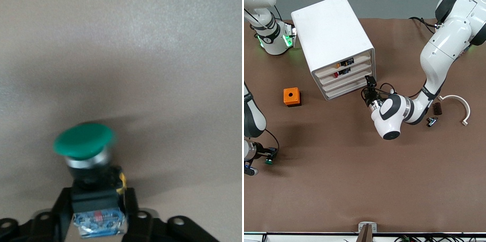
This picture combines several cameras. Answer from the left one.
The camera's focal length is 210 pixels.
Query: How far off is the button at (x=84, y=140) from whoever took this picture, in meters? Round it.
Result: 0.13 m.
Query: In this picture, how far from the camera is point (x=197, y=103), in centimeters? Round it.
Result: 14 cm.
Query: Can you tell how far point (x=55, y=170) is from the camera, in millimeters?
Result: 158 mm.
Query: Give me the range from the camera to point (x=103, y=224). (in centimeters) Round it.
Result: 14 cm.
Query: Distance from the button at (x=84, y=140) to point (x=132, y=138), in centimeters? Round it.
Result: 4 cm.
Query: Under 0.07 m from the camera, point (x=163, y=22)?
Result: No.
